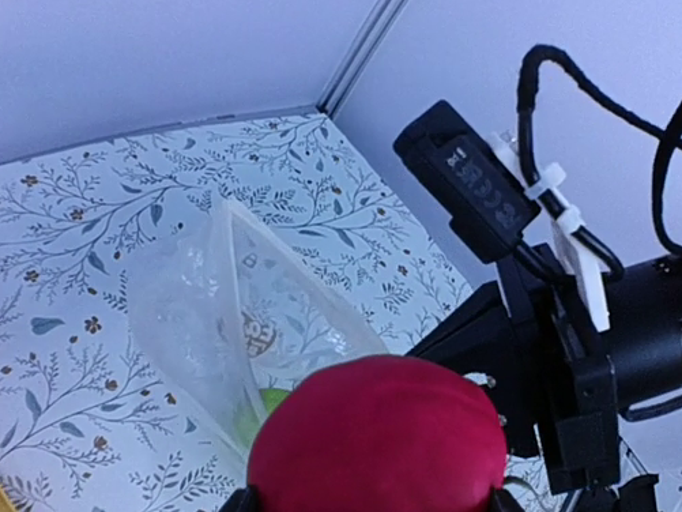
What distance is there between the spot at pixel [165, 207] and the spot at pixel [515, 59] in inches? Round it.
about 20 inches
More than 10 inches between the camera and the spot at pixel [515, 59]? (yes/no)
yes
Calculate the distance from the spot at pixel [601, 160] to the spot at pixel [336, 55]. In inches, please. Round it.
about 18 inches
I'd like the distance from the camera to the spot at pixel [336, 55]. In inches, please. Round it.
about 29 inches
